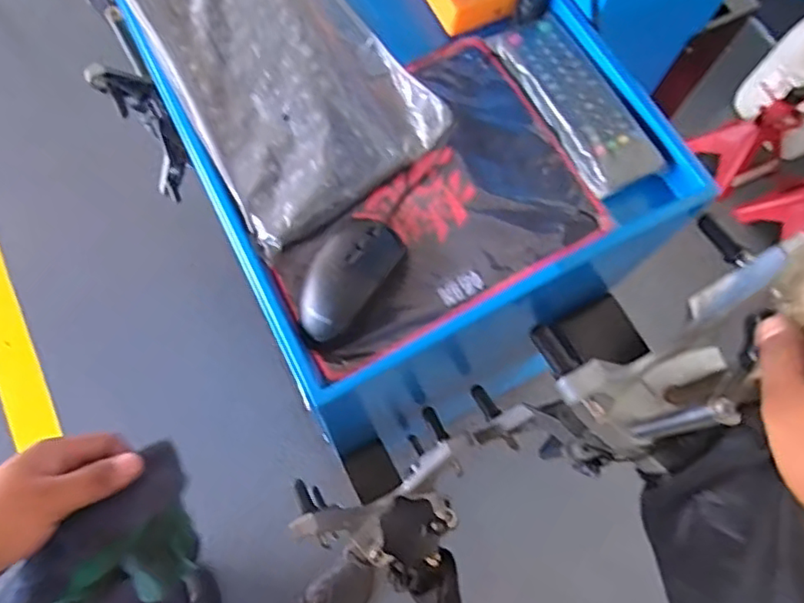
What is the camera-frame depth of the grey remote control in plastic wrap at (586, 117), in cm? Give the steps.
Edge pixels: (518, 26), (631, 183)
Physical span parallel to the image plane: about 15.6 cm
Span in the image = sqrt((631 - 518)^2 + (183 - 26)^2) = 193 px
Focal length: about 610 px
Distance from the camera = focal length * physical span / span in the image = 610 * 15.6 / 193 = 49.3 cm
